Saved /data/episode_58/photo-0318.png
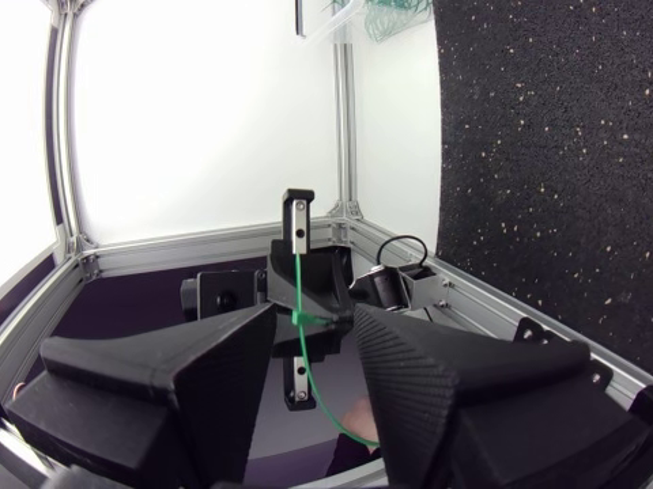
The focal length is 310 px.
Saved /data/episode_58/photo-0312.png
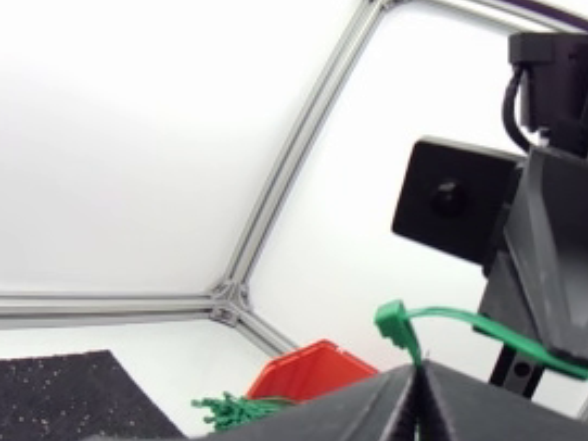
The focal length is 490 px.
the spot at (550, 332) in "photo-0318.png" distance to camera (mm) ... 296
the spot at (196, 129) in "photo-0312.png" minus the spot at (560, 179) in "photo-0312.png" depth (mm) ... 664
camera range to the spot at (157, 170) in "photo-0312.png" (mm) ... 780
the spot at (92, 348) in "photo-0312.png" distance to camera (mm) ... 680
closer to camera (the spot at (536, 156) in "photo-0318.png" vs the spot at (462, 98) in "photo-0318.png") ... spot at (536, 156) in "photo-0318.png"
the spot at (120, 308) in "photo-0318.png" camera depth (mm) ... 2276
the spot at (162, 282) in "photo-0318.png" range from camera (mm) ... 2610
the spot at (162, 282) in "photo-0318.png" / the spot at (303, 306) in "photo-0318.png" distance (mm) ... 2915
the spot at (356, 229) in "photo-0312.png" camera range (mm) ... 914
